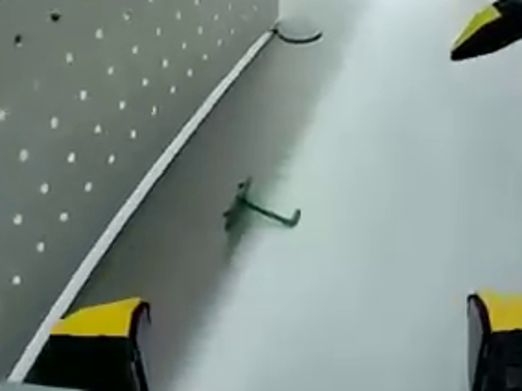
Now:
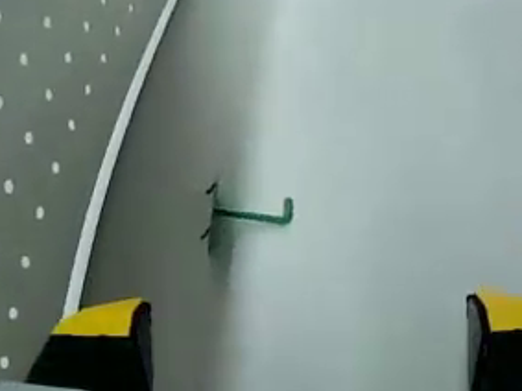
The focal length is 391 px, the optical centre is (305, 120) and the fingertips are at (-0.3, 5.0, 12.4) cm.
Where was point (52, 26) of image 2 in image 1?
[138, 53]
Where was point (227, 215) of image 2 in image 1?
[249, 206]
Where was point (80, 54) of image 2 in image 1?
[154, 82]
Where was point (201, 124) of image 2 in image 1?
[248, 146]
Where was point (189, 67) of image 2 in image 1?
[248, 110]
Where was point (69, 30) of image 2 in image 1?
[150, 61]
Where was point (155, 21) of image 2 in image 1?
[229, 69]
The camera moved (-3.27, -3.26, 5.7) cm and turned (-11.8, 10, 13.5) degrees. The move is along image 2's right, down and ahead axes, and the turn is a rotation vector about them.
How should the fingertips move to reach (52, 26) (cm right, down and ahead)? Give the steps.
Match in image 1: (138, 53)
Lens distortion: too large to triangulate
Depth ≈ 16.4 cm
Right of the camera ≈ -12.8 cm
Down from the camera ≈ -4.7 cm
Offset = (right, down, depth) - fingertips = (-12.8, -4.7, 16.4) - (-0.3, 5.0, 12.4) = (-12.5, -9.7, 4.0) cm
If I closed now, would that point be between the fingertips? no
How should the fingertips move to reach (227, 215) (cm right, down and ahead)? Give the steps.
Match in image 1: (249, 206)
Lens distortion: small
Without the rotation = (249, 206) rotated by (11.8, -10, -13.5) degrees = (193, 145)
Shift in y = 145 - 215 = -70 px
Pixels from centre = 145 - 120 = 25 px
Depth = (focal length × move down - pixels from centre × move ahead) / shift = (391 × (-3.26) - 25 × 5.7) / (-70) = (-1274.66 - 142.5) / (-70) = -1417.16 / (-70) = 20.2 cm
Right of the camera ≈ -4.1 cm
Down from the camera ≈ 5.1 cm
Offset = (right, down, depth) - fingertips = (-4.1, 5.1, 20.2) - (-0.3, 5.0, 12.4) = (-3.8, 0.1, 7.8) cm
If I closed now, would that point be between the fingertips? no
